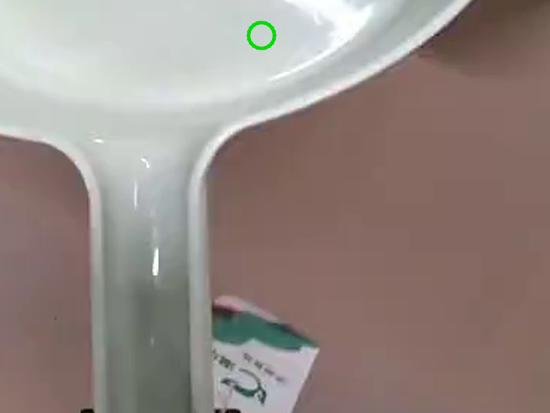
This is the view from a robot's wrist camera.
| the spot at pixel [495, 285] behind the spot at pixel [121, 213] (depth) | 10.9 inches |
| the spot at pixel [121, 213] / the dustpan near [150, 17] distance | 3.4 inches |
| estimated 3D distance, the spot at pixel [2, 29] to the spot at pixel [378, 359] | 14.3 inches |
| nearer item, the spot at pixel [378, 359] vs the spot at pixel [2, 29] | the spot at pixel [2, 29] |
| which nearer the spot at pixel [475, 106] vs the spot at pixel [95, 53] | the spot at pixel [95, 53] |
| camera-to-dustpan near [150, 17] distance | 7.7 inches |
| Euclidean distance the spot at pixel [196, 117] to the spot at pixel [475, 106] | 10.7 inches |
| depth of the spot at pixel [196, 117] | 6.8 inches |
